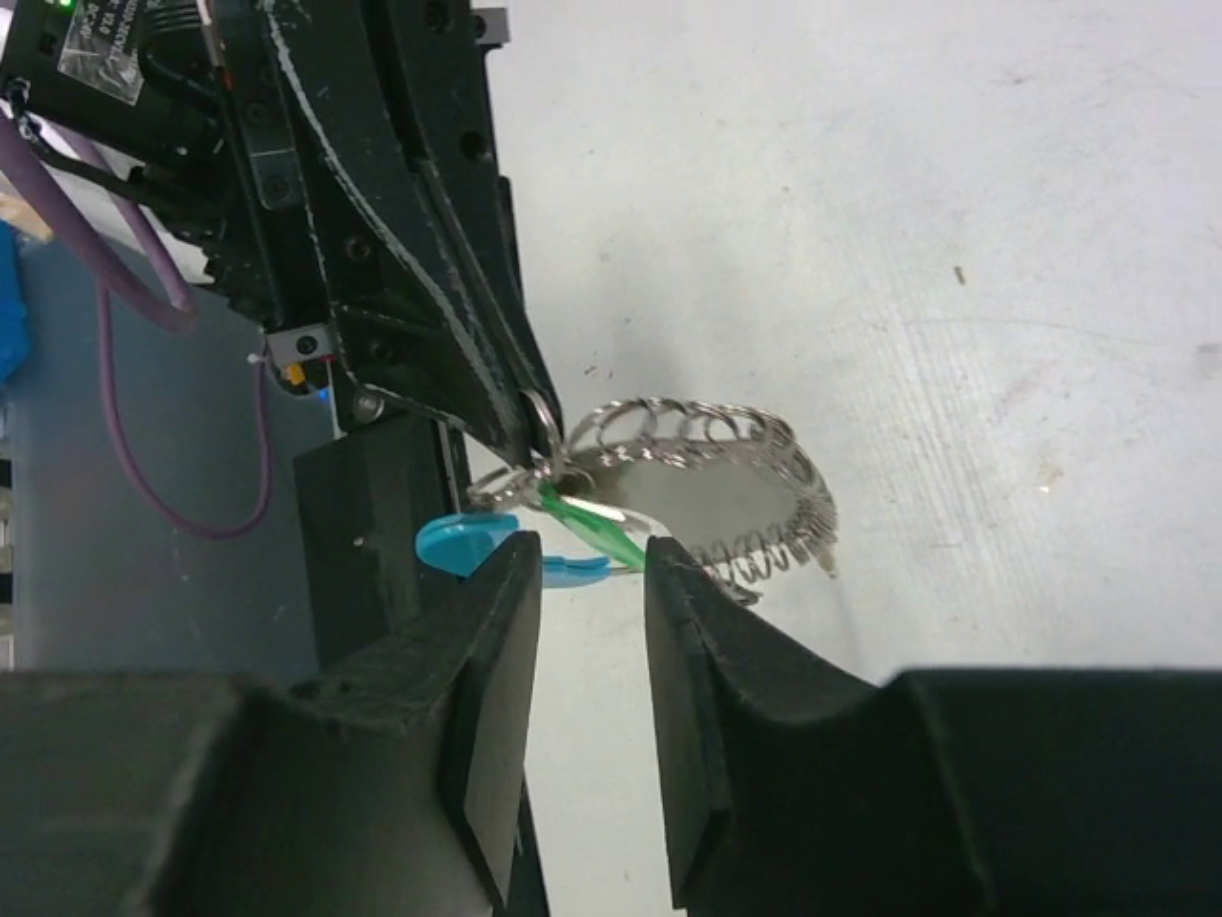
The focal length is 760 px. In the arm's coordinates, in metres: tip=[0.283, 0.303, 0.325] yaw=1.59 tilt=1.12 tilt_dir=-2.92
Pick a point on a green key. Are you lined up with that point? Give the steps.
Green key: at (589, 526)
Going straight down, the gripper lands at: (808, 592)
Error right in the image: about -0.011 m
Error up in the image: about 0.008 m
Image right, in the arm's axes = (cos(yaw), sin(yaw)) = (cos(1.59), sin(1.59)) = (-0.019, 1.000)
Image up, in the arm's axes = (-sin(yaw), cos(yaw)) = (-1.000, -0.019)
Move = error right * image right + error up * image up = -0.011 * (-0.019, 1.000) + 0.008 * (-1.000, -0.019) = (-0.008, -0.011) m
Target = tip + move = (0.283, 0.303) + (-0.008, -0.011) = (0.275, 0.292) m
Length of the move = sqrt((-0.008)^2 + (-0.011)^2) = 0.014 m
Lined up (within 0.02 m)? 0.014 < 0.02, so yes
